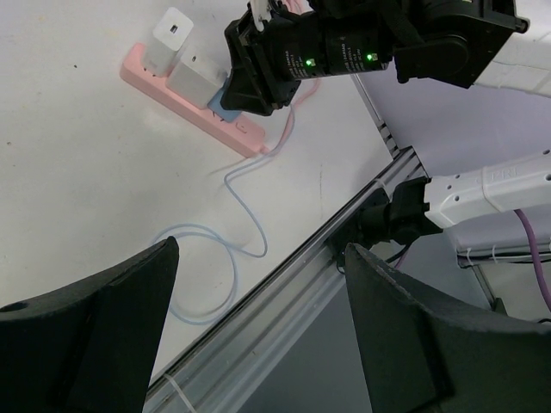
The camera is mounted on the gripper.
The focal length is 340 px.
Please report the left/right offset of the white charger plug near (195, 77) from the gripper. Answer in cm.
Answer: left 8.9 centimeters
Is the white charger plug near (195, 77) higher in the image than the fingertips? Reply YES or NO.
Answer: YES
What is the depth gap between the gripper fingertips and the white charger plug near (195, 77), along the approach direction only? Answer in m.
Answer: 0.281 meters
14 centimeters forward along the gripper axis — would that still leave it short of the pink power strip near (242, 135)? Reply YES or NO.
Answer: YES
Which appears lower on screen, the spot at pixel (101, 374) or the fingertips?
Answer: the spot at pixel (101, 374)
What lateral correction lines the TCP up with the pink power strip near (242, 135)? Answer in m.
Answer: left 0.043 meters
